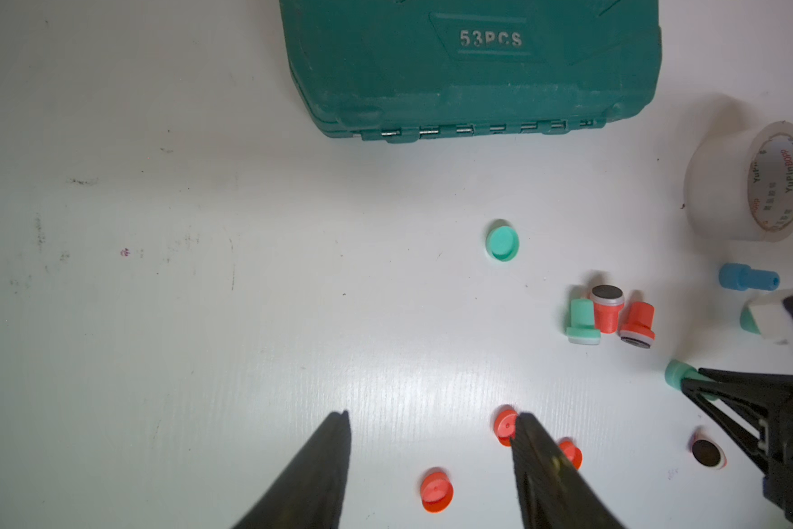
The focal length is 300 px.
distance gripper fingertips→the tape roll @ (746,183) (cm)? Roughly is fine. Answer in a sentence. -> I estimate 33 cm.
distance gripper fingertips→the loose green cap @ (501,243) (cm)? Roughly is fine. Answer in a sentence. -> I estimate 17 cm.
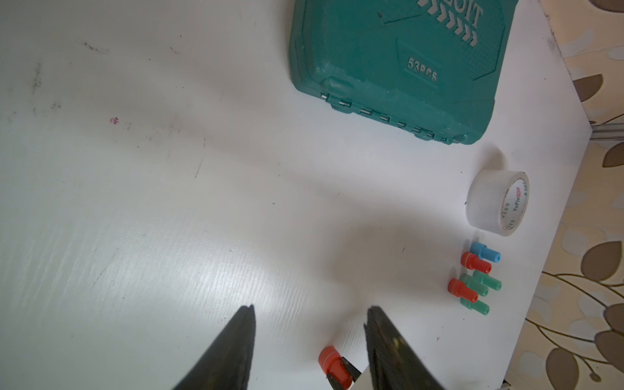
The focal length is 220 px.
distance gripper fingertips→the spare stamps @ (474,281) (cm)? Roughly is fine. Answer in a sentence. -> I estimate 42 cm.
